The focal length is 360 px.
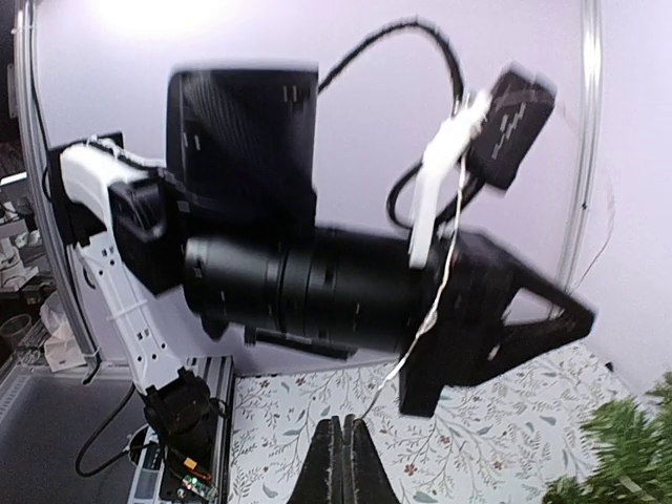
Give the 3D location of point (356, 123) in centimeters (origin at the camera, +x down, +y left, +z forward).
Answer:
(-19.6, -2.9, 53.1)

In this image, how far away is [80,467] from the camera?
0.38 metres

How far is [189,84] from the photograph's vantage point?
0.386 ft

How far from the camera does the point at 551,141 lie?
58.9 cm

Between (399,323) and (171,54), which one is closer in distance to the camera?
(399,323)

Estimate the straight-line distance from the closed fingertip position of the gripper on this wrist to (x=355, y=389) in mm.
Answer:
522

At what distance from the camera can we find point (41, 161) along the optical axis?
1.456ft

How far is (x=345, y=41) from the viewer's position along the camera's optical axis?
1.571ft

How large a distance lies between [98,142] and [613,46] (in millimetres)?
844

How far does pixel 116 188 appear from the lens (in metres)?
0.19

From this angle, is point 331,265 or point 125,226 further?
point 125,226

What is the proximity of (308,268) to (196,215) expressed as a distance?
5.4 cm

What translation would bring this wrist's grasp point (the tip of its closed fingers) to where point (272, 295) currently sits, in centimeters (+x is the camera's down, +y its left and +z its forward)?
(-3.3, 2.9, 5.4)

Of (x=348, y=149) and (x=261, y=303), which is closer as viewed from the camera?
(x=261, y=303)

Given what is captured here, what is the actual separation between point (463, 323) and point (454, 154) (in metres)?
0.06

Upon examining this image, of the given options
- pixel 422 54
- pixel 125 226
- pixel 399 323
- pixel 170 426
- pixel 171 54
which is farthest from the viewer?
pixel 422 54

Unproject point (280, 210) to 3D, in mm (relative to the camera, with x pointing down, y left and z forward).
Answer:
(-16, 22, 139)

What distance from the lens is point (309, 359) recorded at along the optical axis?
2.152 ft

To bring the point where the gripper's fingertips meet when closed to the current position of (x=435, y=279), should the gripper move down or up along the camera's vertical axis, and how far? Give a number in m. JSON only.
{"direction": "up", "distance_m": 0.042}

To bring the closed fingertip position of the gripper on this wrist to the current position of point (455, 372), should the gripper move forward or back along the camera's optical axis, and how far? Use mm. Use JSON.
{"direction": "forward", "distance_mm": 29}

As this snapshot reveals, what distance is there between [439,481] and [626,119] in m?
0.69

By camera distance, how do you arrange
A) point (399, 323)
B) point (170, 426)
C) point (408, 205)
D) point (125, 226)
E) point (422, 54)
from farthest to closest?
point (408, 205) > point (422, 54) > point (170, 426) > point (125, 226) > point (399, 323)

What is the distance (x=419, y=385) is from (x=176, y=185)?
0.432 ft

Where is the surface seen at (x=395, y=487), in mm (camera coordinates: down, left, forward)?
(312, -76, 396)

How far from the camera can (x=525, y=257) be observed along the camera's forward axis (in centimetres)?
67.8

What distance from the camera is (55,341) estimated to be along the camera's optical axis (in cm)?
56.0

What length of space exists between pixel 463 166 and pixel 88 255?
1.251 feet
